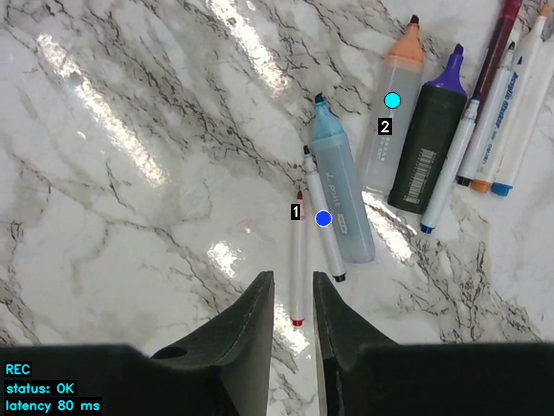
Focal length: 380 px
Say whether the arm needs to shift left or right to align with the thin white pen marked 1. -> Right.
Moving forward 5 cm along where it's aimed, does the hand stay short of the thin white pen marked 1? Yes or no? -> Yes.
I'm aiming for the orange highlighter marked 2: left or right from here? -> Right.
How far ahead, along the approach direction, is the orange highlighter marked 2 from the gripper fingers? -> 11.5 cm.
